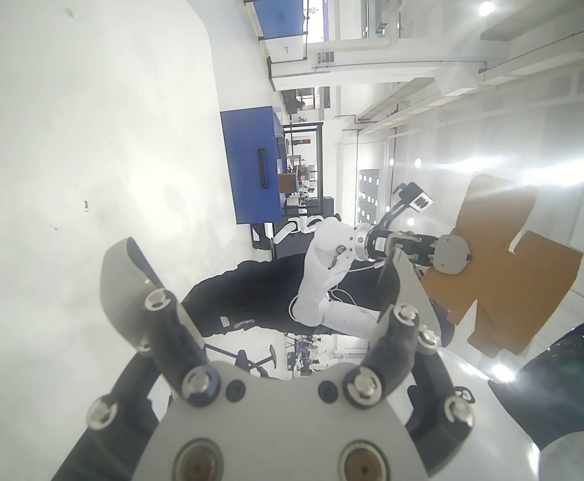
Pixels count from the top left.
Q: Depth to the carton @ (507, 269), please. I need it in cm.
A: 26.3
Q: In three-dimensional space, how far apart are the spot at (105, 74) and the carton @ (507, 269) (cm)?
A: 56.7
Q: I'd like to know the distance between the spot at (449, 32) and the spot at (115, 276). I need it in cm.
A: 701.8
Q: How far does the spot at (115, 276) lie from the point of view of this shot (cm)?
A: 7.9
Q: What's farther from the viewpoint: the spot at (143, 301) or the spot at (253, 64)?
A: spot at (253, 64)
